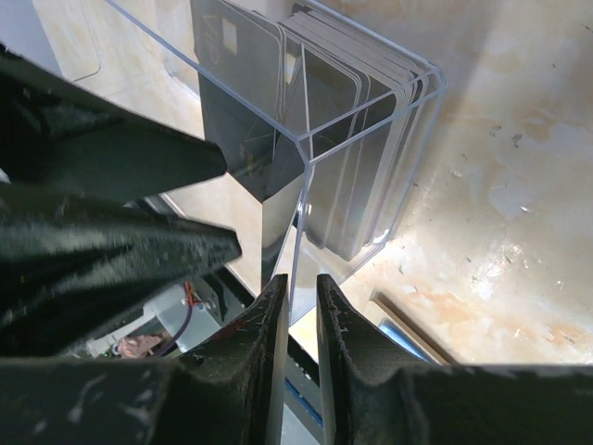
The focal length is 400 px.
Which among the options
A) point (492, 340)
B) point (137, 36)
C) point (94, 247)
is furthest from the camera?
point (137, 36)

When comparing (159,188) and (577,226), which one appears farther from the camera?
(159,188)

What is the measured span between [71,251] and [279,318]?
0.058 meters

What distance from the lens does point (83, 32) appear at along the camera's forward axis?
0.378 meters

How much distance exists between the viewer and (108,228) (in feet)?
0.361

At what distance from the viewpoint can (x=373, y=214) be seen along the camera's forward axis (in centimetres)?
15.6

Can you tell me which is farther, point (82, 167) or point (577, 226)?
point (82, 167)

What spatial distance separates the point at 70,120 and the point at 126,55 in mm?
217

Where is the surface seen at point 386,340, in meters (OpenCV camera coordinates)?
(0.019, 0.025, 0.085)

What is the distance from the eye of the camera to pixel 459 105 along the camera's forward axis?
126mm

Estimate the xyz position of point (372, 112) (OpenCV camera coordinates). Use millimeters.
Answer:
(23, -32, 118)

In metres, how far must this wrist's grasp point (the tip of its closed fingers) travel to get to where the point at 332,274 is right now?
0.026

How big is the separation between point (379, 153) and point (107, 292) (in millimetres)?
97

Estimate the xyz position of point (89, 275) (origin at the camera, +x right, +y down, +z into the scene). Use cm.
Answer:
(-6.0, 1.5, 11.8)

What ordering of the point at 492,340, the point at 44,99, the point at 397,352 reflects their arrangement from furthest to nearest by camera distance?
the point at 492,340, the point at 44,99, the point at 397,352

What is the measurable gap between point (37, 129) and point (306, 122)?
0.091 meters

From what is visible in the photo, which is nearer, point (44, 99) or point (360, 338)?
point (360, 338)

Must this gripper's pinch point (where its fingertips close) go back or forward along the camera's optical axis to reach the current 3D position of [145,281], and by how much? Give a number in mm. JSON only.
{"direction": "back", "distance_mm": 20}

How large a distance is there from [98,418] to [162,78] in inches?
11.71

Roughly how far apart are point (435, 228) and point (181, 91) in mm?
202

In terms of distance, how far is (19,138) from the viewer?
0.456 feet

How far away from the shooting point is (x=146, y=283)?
0.425 ft

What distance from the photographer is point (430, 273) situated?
17.4cm

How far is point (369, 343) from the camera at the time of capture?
8.2 centimetres

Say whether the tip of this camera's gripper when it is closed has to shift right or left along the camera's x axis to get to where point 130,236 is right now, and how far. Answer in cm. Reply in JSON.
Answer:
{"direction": "left", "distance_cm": 4.9}

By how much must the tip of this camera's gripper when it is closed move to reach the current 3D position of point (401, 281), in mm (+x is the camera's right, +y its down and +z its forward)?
(49, 7, 44)

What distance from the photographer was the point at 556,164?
11.1cm
